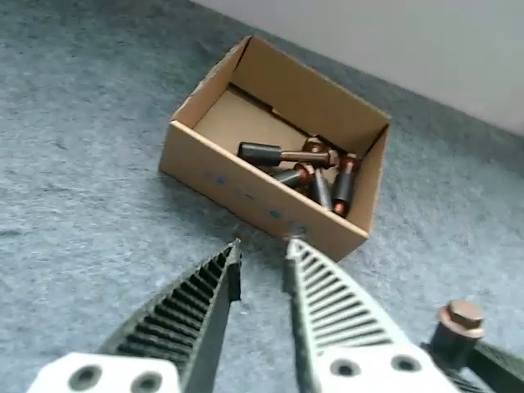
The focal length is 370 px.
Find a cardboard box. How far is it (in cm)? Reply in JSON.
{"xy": [257, 82], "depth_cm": 35.1}
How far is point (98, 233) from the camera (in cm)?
23.1
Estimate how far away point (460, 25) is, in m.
0.441
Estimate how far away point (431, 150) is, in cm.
44.3
